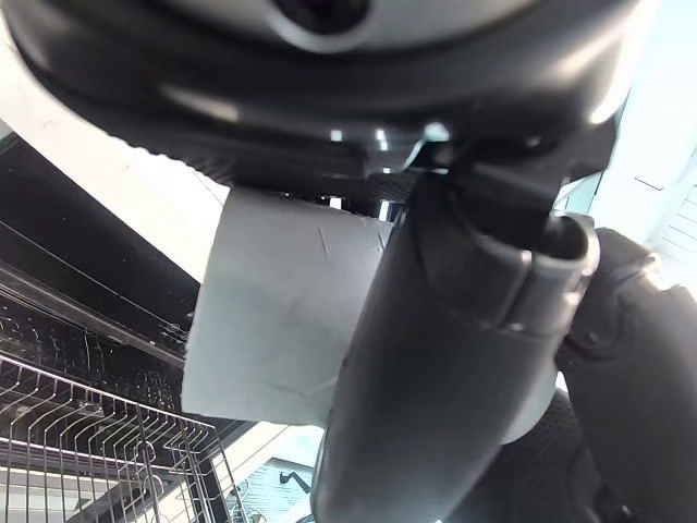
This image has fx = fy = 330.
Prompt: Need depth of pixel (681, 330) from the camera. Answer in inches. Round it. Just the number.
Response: 3

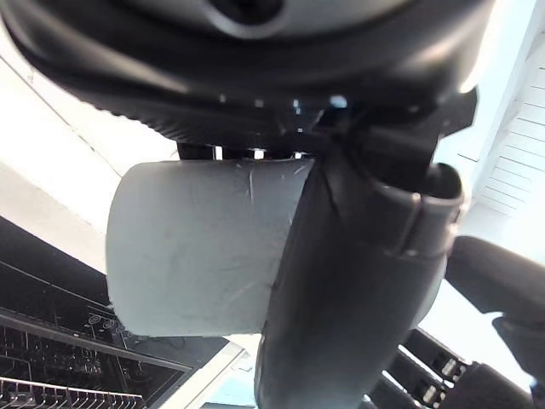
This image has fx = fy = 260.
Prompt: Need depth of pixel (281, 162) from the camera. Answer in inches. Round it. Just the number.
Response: 3

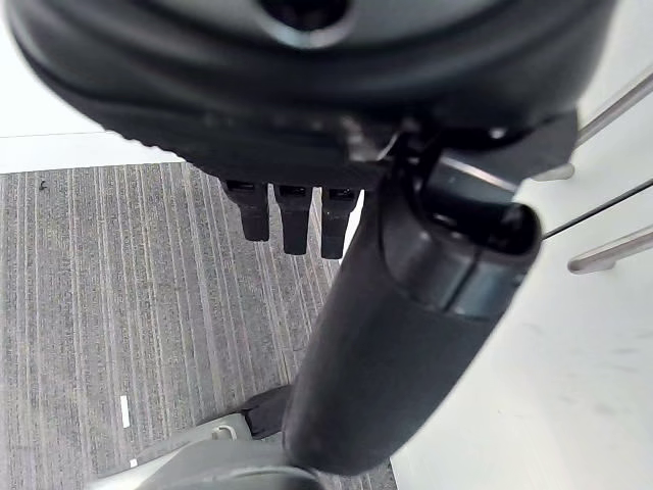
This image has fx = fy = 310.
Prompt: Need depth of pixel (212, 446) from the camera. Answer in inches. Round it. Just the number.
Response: 5

